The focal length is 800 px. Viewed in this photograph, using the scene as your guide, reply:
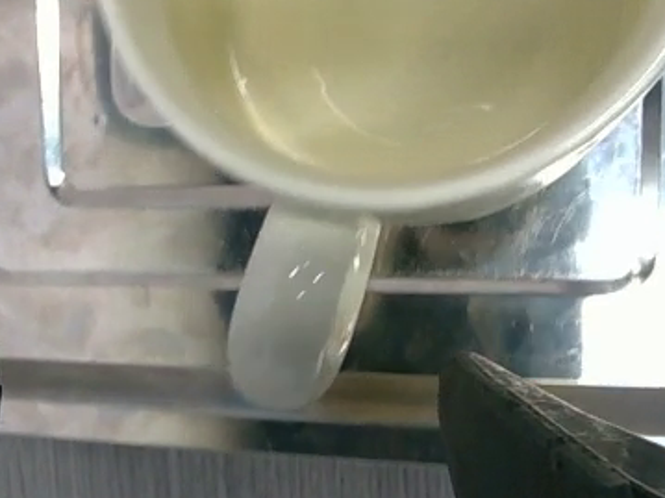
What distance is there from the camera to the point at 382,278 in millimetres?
204

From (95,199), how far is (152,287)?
0.03m

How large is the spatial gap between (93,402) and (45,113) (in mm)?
81

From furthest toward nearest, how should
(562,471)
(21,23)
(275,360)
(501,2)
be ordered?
(21,23) → (501,2) → (275,360) → (562,471)

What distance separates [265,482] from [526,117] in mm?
114

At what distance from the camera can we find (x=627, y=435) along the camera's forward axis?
104mm

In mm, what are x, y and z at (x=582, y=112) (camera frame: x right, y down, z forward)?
(33, -18, 113)

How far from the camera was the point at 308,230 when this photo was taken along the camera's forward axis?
12.9 centimetres

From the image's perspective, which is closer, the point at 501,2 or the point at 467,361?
the point at 467,361

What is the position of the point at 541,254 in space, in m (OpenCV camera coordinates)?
(0.049, 0.001, 0.198)

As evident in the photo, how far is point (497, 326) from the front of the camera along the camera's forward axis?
200 mm

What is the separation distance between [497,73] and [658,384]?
81 mm

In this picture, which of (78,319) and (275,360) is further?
(78,319)

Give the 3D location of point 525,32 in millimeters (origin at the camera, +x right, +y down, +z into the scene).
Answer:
(43, -49, 191)

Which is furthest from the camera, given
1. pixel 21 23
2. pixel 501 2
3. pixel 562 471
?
pixel 21 23

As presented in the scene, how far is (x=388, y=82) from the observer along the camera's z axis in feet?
0.64

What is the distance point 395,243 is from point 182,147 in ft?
0.20

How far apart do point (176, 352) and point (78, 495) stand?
5.4 cm

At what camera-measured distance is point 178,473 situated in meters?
0.22

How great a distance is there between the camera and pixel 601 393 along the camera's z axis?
0.20 m

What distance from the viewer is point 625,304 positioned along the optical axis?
0.20 metres

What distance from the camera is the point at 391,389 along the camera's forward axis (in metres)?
0.20

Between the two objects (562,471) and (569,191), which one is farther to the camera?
(569,191)
